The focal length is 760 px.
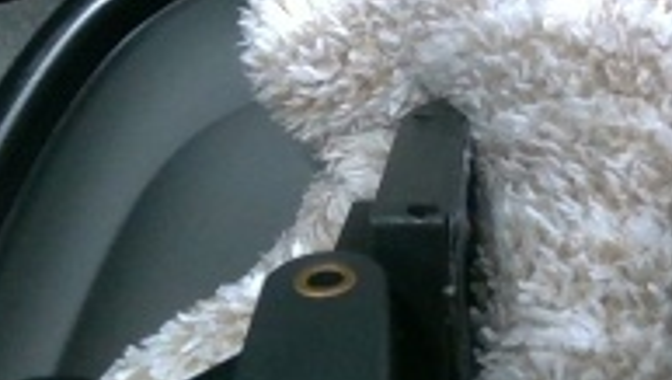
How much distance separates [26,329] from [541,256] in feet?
0.305

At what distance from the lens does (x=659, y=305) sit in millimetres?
84

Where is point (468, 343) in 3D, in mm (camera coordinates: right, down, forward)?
(15, 17, 85)

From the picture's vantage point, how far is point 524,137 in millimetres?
92

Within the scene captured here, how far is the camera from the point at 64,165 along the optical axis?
14.8 centimetres

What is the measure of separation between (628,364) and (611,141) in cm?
2.6

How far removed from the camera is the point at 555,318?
0.281ft

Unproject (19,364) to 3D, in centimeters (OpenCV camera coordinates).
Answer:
(-5.1, 2.8, 14.0)

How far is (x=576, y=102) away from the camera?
91 millimetres

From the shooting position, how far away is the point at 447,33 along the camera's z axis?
0.335 ft

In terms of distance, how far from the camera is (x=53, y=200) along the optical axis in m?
0.147

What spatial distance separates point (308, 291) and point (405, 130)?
3.0 centimetres

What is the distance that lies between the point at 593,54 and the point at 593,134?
10 mm

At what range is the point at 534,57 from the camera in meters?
0.092

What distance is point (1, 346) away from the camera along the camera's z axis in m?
0.141

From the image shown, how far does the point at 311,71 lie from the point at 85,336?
2.39 inches

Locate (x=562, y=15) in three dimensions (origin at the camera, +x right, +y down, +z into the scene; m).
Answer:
(0.029, -0.022, 0.092)

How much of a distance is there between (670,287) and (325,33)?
62 millimetres
